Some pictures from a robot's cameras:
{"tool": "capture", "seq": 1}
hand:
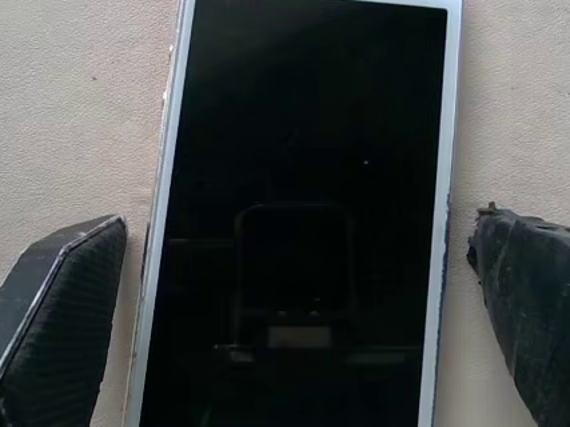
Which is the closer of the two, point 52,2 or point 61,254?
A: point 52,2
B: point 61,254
B: point 61,254
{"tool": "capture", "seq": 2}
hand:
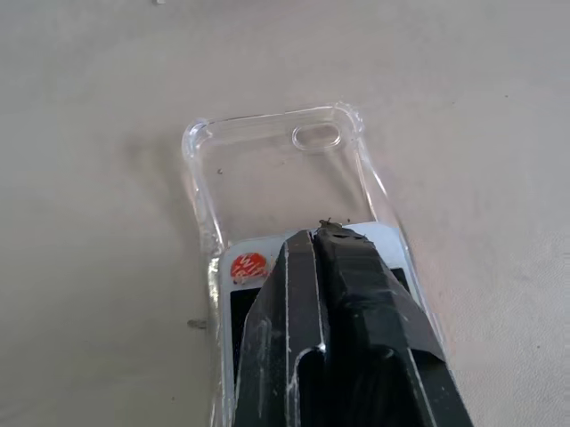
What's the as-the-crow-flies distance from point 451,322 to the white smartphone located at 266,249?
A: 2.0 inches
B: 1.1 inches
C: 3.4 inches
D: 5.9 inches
A: 2.0 inches
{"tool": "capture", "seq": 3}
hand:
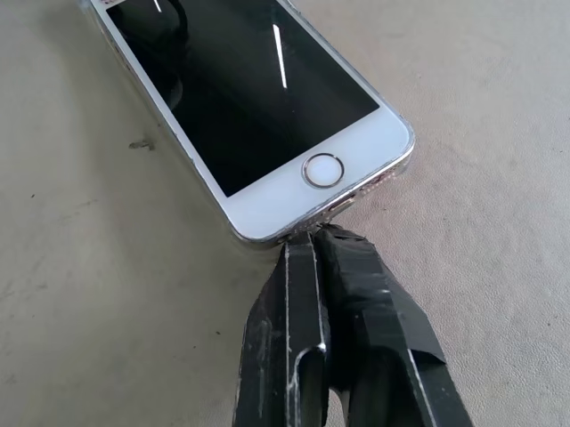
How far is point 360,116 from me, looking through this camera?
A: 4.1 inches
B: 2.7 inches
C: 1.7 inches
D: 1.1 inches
A: 4.1 inches
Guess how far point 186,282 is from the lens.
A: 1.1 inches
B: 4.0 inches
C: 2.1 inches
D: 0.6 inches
B: 4.0 inches
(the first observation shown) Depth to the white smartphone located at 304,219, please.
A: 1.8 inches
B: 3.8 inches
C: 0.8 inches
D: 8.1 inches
B: 3.8 inches
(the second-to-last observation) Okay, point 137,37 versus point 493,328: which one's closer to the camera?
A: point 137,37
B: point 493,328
B: point 493,328
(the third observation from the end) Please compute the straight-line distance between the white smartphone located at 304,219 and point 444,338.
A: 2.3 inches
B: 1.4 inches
B: 1.4 inches
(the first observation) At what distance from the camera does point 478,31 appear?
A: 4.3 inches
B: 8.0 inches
A: 4.3 inches
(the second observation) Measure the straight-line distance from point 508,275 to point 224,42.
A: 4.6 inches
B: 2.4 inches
A: 4.6 inches
